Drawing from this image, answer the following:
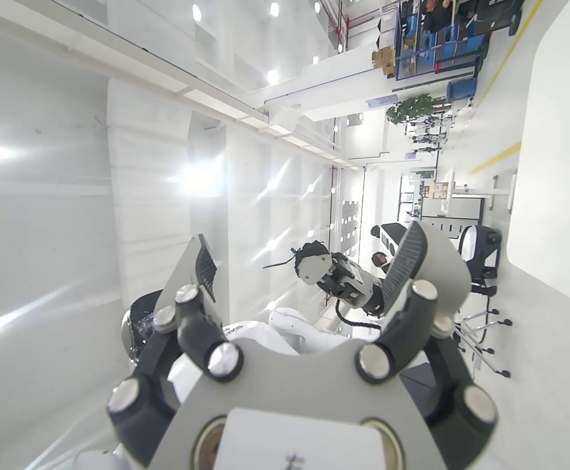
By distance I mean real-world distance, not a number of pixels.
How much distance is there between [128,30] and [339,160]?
588.6cm

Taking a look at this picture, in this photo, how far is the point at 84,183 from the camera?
3.824 metres

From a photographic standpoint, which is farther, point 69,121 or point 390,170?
point 390,170

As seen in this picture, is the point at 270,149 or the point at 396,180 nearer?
the point at 270,149

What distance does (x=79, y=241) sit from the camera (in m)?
3.845

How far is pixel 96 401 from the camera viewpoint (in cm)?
358.0

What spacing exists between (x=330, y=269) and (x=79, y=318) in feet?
19.494

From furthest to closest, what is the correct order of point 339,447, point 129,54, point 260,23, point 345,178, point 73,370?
point 345,178 > point 260,23 > point 73,370 > point 129,54 > point 339,447

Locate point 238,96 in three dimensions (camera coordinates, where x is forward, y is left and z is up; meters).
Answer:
(4.980, 1.604, 3.100)

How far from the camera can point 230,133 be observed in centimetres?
505.1

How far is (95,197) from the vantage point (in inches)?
156.26

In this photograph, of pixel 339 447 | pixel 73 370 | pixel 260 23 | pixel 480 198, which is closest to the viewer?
pixel 339 447

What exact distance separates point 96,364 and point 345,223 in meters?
7.413

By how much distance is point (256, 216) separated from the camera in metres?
5.683

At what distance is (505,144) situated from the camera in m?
2.448

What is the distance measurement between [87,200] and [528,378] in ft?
21.817

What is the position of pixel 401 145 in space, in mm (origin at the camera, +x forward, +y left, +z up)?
(6262, -3132, 2363)

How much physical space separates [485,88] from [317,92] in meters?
3.206

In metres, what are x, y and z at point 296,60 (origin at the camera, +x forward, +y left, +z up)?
(5.522, 0.150, 4.450)

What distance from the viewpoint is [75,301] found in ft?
12.629

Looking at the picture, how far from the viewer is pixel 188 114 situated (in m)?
4.656

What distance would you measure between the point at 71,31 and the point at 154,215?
124.13 inches
